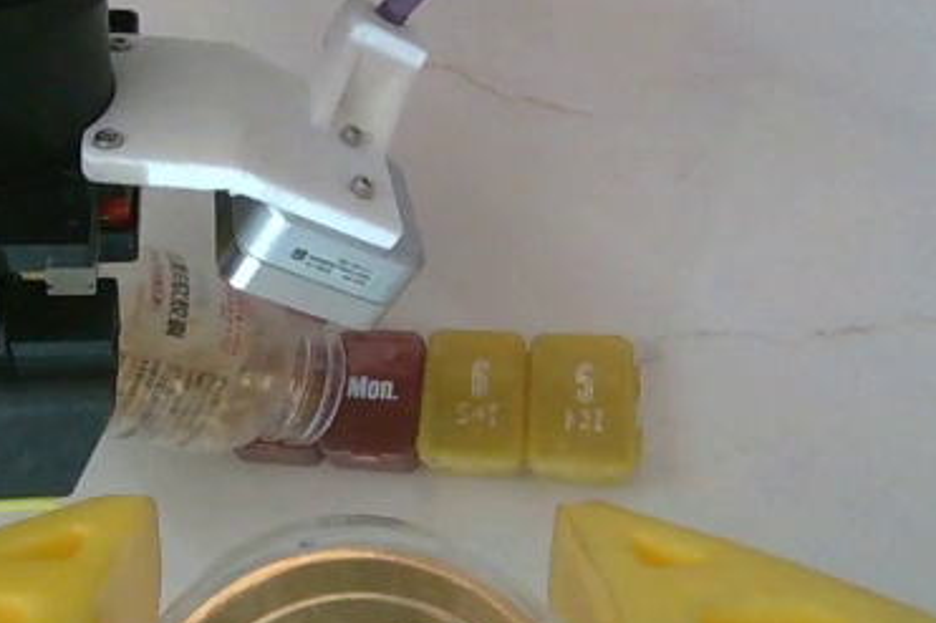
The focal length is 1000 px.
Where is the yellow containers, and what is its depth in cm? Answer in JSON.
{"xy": [528, 402], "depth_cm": 27.2}
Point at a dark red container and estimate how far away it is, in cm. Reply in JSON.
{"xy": [372, 397], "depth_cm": 28.2}
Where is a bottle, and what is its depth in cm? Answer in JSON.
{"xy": [213, 359], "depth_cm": 25.0}
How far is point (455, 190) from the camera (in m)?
0.361
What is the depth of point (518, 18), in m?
0.418
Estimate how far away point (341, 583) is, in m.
0.076
